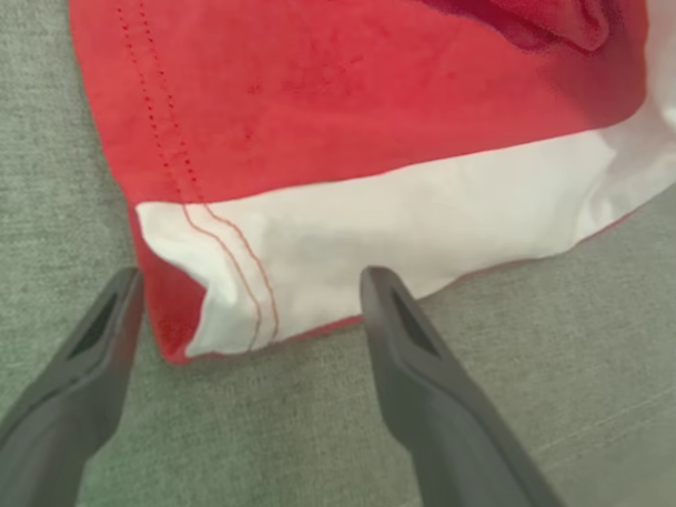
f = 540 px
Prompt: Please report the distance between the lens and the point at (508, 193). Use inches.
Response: 6.3 in

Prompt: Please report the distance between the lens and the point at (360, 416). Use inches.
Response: 4.7 in

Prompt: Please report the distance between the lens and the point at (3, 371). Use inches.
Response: 3.4 in

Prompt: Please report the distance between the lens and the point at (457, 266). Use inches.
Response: 5.9 in

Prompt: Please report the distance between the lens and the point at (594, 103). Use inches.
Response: 7.6 in

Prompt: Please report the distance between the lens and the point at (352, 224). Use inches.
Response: 5.0 in

